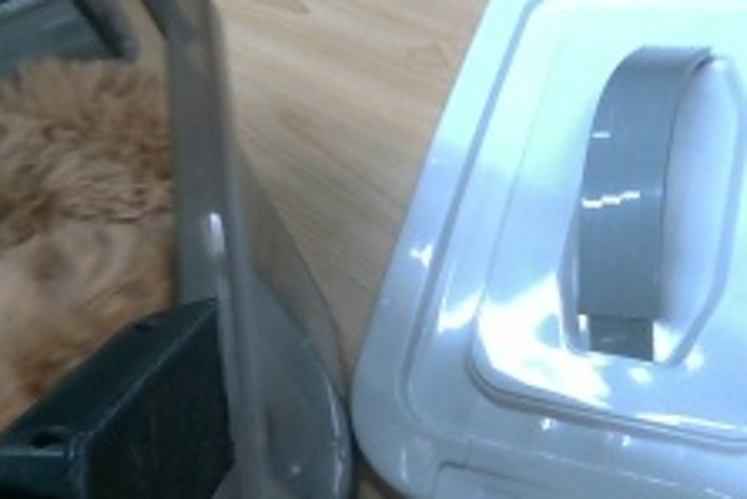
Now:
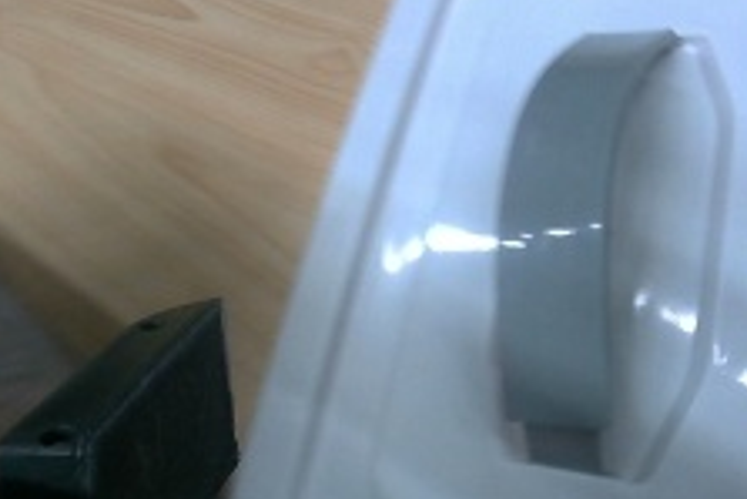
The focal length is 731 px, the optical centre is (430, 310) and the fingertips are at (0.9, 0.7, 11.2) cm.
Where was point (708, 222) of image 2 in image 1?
[728, 192]
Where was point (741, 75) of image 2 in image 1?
out of view
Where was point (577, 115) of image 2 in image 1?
[640, 107]
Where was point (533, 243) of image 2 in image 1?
[607, 203]
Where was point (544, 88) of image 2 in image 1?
[613, 84]
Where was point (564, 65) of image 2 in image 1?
[632, 65]
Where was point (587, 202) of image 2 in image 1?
[649, 174]
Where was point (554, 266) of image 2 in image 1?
[623, 219]
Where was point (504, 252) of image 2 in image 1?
[583, 208]
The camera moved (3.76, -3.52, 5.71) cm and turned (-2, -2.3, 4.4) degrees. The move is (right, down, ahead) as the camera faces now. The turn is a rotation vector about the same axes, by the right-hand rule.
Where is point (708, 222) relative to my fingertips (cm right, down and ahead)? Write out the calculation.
Same point in image 1: (728, 192)
Lens distortion: small
Without the rotation = (728, 192) rotated by (2, 2.3, -4.4) degrees = (754, 139)
Shift in y = 139 - 222 = -83 px
Pixels from centre = 139 - 310 = -171 px
Depth = (focal length · move down - pixels from centre · move ahead) / shift = (731 · (-3.52) - (-171) · 5.71) / (-83) = (-2573.12 - (-976.41)) / (-83) = -1596.71 / (-83) = 19.2 cm
Right of the camera = (x - centre x) · depth / focal length = (708 - 430) · 19.2 / 731 = 7.3 cm
Down from the camera = (y - centre y) · depth / focal length = (222 - 310) · 19.2 / 731 = -2.3 cm
From the fingertips = (right, down, depth) - fingertips = (7.3, -2.3, 19.2) - (0.9, 0.7, 11.2) = (6.4, -3.0, 8.0) cm
Is that point where the fingertips would close? no
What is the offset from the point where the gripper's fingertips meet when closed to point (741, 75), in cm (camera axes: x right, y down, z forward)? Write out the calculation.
Same point in image 1: out of view, so can't triangulate
Estimated depth ≈ 19.7 cm
Right of the camera = (x - centre x) · depth / focal length = (741 - 430) · 19.7 / 731 = 8.4 cm
Down from the camera = (y - centre y) · depth / focal length = (75 - 310) · 19.7 / 731 = -6.3 cm
From the fingertips = (right, down, depth) - fingertips = (8.4, -6.3, 19.7) - (0.9, 0.7, 11.2) = (7.5, -7.0, 8.5) cm
Is that point where the fingertips would close? no
